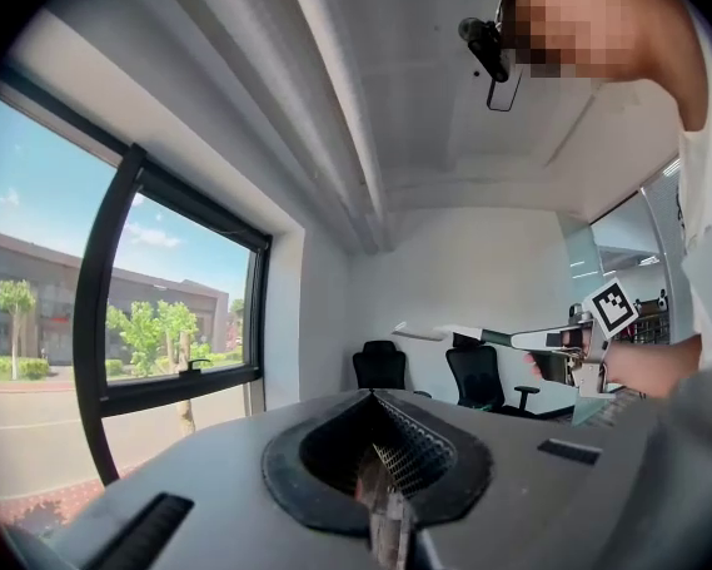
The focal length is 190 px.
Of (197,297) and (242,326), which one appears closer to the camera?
(197,297)

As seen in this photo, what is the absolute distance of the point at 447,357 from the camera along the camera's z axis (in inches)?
61.58

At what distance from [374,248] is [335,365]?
128.7cm

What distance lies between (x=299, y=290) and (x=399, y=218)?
160.2cm

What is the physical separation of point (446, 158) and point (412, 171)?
1.578 feet

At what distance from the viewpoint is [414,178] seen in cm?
228.8

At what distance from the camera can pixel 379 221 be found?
1557 mm

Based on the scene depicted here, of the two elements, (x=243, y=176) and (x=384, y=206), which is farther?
(x=384, y=206)

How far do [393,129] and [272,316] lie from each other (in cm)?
225.0

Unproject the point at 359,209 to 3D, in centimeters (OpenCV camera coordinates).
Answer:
(2.4, -57.4, 140.1)

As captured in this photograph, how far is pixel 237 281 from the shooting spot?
1145 mm

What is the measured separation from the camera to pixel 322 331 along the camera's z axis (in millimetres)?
1417

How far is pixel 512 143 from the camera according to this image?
1.573 metres

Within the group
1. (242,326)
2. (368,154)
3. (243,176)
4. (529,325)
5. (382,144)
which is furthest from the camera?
(382,144)

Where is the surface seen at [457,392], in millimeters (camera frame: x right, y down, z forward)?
(1021, 1096, 1593)

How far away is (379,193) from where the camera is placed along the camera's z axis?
3.950ft

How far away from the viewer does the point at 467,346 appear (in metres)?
1.596

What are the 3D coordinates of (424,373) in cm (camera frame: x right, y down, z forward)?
(69.2, 90.4, 172.3)

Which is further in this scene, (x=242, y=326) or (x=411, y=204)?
(x=411, y=204)

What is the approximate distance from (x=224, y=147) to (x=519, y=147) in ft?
9.714

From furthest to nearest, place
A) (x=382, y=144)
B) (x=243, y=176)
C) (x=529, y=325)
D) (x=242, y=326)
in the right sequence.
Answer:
1. (x=382, y=144)
2. (x=529, y=325)
3. (x=242, y=326)
4. (x=243, y=176)

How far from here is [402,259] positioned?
2.066 m

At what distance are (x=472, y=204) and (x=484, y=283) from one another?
1.007 metres
